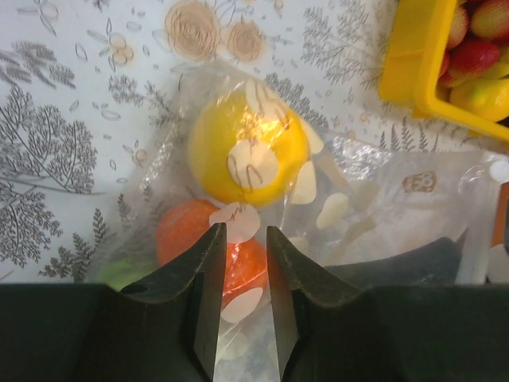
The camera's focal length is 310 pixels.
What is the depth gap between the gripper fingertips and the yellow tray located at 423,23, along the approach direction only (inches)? 8.0 in
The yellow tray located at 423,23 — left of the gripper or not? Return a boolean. False
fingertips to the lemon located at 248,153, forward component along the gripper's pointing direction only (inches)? 1.9 in
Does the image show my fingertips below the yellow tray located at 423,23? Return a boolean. True
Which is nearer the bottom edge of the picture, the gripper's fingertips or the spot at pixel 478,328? The spot at pixel 478,328
